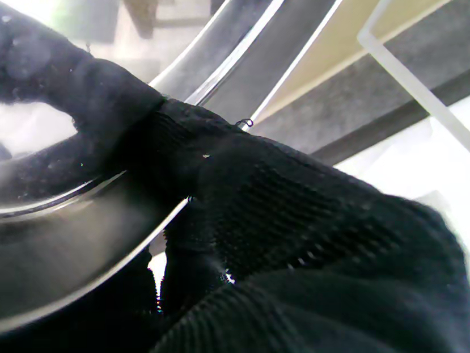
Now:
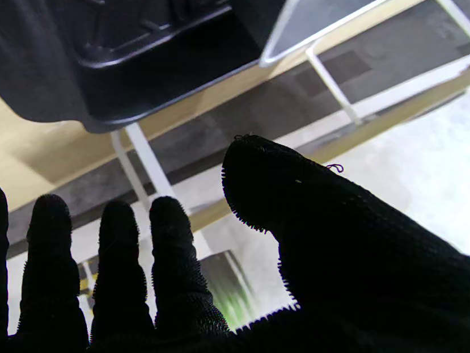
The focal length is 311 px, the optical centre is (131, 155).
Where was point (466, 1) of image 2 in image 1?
out of view
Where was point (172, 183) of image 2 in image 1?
[443, 100]
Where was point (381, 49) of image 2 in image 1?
out of view
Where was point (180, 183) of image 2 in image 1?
[461, 96]
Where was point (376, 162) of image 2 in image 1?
out of view
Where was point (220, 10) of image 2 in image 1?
out of view
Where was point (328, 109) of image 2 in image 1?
out of view
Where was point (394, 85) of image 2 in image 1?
out of view
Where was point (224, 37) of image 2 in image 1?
out of view
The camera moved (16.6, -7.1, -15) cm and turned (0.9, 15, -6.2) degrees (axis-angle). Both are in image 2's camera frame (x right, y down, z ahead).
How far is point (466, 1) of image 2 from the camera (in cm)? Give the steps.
In image 1: out of view, so can't triangulate
Estimated depth ~ 58.9 cm
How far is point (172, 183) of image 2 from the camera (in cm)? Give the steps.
In image 1: (443, 100)
Lens distortion: too large to triangulate
Estimated depth ~ 54.4 cm
